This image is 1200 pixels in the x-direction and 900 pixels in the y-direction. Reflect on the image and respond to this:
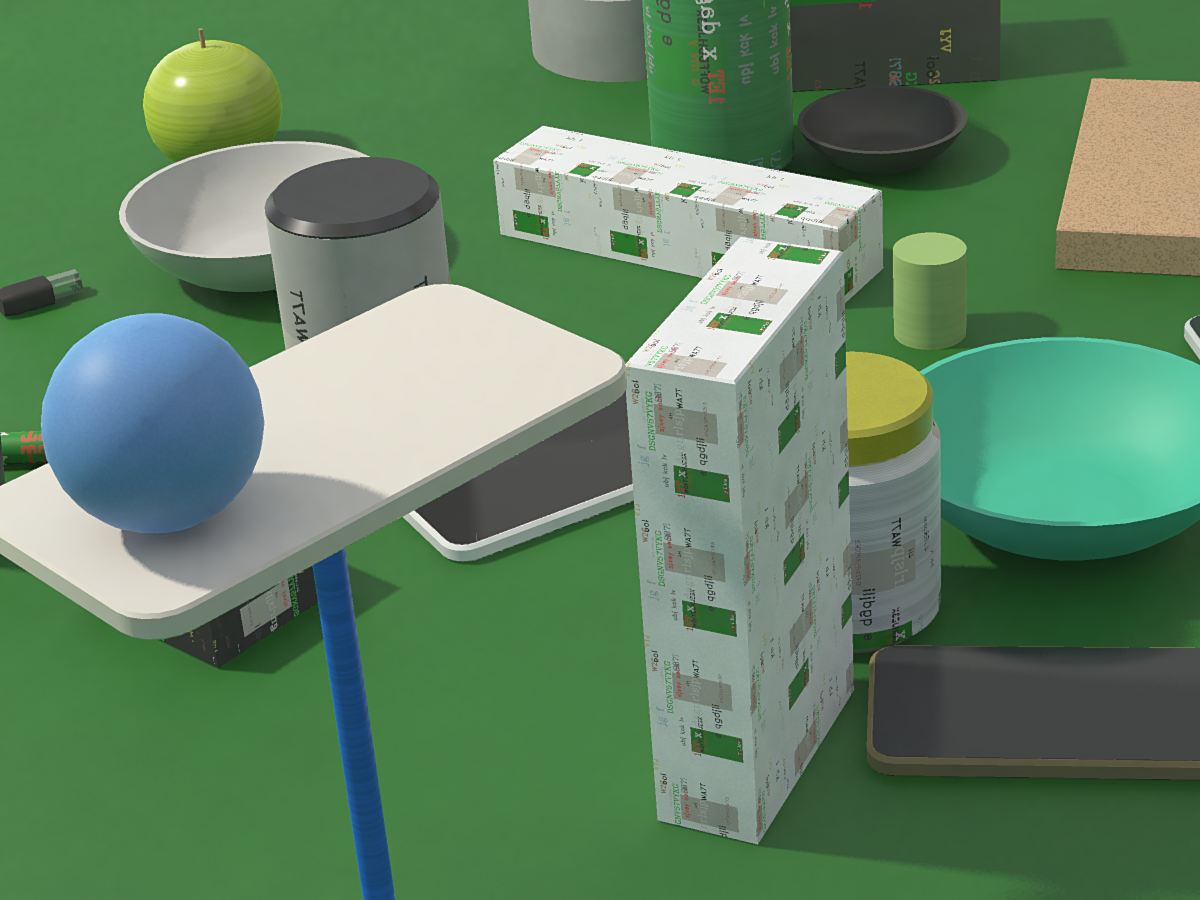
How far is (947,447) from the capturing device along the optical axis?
3.420ft

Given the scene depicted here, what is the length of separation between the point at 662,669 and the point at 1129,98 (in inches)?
23.53

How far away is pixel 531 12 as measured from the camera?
4.791 feet

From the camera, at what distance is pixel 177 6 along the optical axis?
1.592 meters

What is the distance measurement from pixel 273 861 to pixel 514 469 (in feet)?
0.813

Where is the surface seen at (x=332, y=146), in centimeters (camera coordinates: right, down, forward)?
(-13.6, -15.4, 129.6)

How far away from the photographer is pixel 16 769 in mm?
924

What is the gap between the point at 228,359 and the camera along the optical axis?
65.0cm

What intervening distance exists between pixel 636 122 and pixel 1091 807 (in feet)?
2.036

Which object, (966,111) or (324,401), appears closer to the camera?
(324,401)

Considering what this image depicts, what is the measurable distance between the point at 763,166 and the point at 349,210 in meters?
0.313

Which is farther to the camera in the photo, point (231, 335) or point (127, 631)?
point (231, 335)

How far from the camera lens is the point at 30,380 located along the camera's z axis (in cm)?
118.0

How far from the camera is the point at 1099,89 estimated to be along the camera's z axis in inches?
52.30

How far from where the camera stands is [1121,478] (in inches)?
40.68

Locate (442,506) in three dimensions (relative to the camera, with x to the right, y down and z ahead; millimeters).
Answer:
(-64, 23, 1043)

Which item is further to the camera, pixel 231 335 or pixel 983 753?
pixel 231 335
